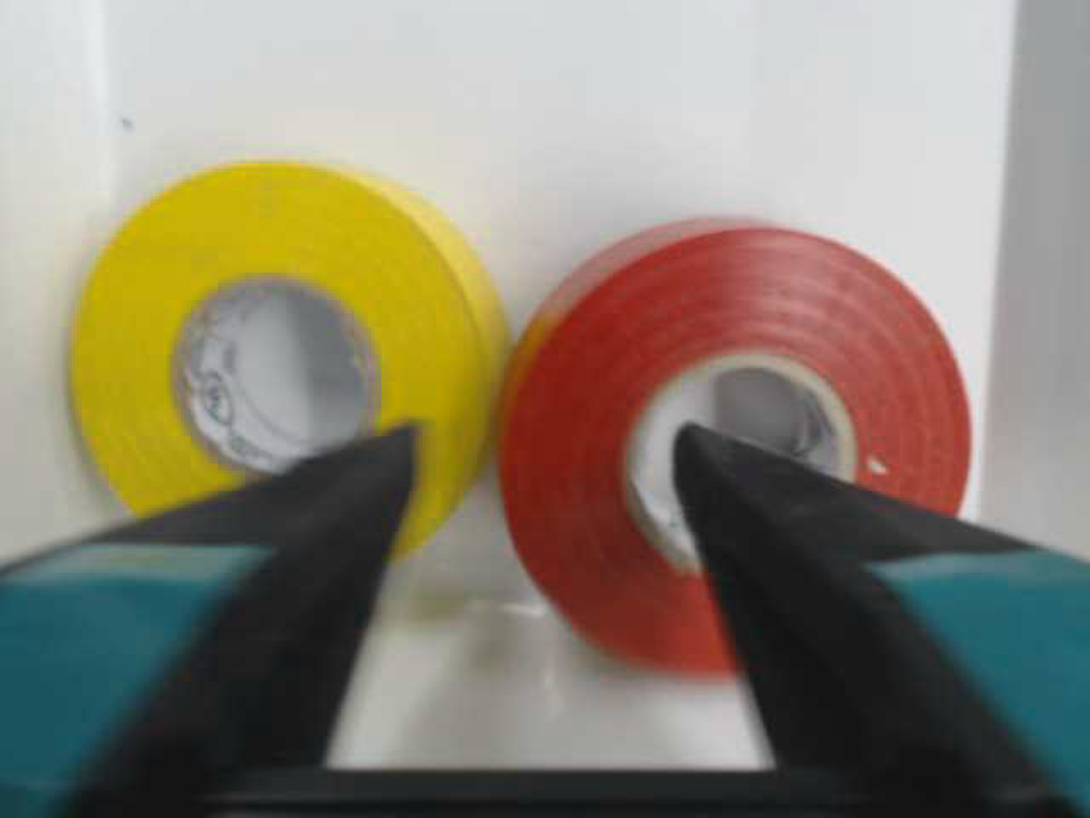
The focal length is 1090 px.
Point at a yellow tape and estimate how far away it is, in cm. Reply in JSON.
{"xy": [292, 224], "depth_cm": 17.7}
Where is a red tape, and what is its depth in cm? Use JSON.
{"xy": [596, 392], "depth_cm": 16.9}
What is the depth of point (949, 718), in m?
0.09
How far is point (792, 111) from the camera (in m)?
0.18
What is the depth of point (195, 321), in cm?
18.4
